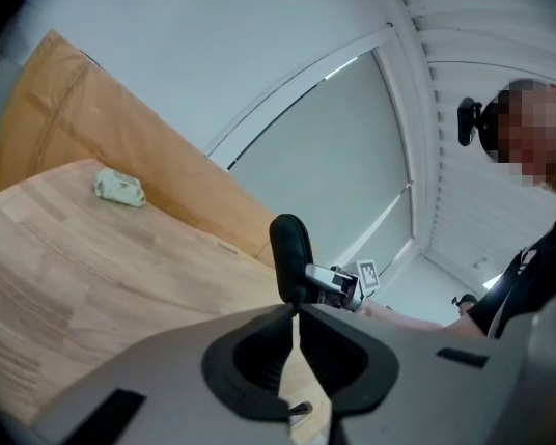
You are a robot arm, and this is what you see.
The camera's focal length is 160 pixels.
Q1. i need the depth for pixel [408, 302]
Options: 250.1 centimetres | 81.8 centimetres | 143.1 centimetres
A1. 250.1 centimetres

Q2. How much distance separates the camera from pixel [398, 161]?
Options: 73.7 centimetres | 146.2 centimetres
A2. 146.2 centimetres

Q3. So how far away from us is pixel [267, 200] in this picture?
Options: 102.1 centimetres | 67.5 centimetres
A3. 102.1 centimetres

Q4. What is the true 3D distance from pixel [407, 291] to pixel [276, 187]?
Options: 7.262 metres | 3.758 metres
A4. 3.758 metres

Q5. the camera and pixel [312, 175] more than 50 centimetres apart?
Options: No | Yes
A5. Yes

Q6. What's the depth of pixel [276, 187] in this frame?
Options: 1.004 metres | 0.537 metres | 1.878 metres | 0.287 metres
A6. 1.004 metres

